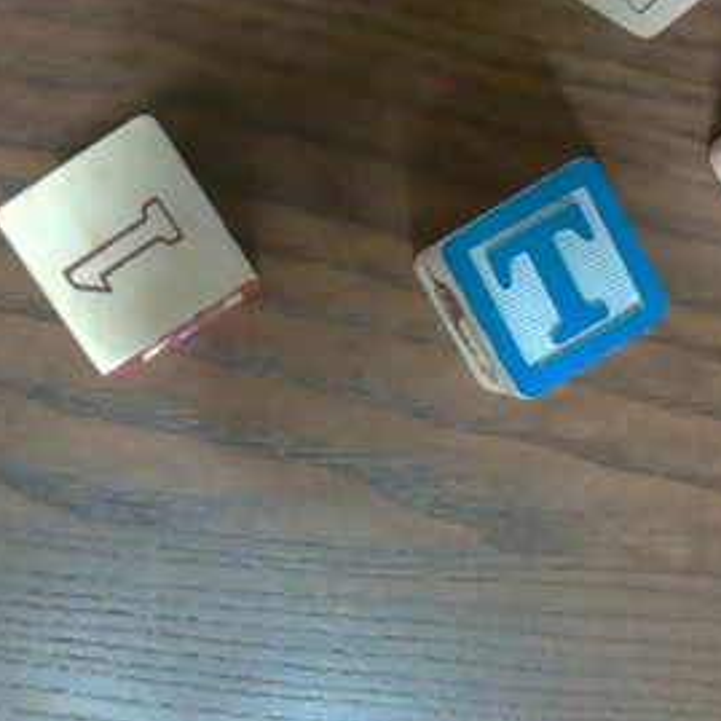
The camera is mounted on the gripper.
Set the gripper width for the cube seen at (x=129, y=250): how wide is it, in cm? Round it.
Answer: 3
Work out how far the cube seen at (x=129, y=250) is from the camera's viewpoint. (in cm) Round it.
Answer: 14
